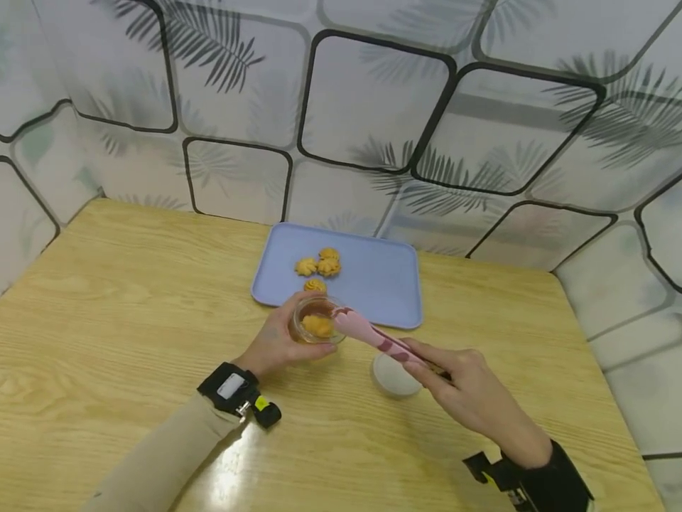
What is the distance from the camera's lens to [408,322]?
0.610 m

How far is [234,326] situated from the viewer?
54.0 centimetres

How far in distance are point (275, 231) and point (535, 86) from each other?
18.63 inches

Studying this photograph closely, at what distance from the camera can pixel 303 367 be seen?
512mm

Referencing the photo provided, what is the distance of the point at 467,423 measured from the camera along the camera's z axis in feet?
1.177

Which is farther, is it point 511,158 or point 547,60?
point 511,158

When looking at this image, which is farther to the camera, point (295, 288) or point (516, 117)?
point (295, 288)

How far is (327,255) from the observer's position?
2.170ft

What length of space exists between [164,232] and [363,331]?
46.5 cm

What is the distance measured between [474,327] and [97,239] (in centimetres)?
70.6

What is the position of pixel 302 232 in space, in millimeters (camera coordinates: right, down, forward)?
(-81, -55, 702)

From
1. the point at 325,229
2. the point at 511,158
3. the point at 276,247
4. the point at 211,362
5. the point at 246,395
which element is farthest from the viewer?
the point at 325,229

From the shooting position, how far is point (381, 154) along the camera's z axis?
0.561 meters

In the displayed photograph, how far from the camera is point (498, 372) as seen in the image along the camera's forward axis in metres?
0.578

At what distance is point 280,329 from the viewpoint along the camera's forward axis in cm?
44.6

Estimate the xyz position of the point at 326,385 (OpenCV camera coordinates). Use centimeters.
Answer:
(-2.1, 21.3, 50.5)

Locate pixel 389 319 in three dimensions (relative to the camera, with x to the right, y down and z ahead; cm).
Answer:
(8.5, 12.5, 61.3)

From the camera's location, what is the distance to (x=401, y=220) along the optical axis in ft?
2.214

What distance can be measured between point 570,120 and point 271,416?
0.598 meters

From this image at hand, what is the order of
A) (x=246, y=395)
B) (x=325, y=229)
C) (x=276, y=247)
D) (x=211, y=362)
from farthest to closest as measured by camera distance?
1. (x=325, y=229)
2. (x=276, y=247)
3. (x=211, y=362)
4. (x=246, y=395)

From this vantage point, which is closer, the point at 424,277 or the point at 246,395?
the point at 246,395

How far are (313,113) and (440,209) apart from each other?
0.967 feet

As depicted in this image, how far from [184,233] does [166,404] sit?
0.352 meters
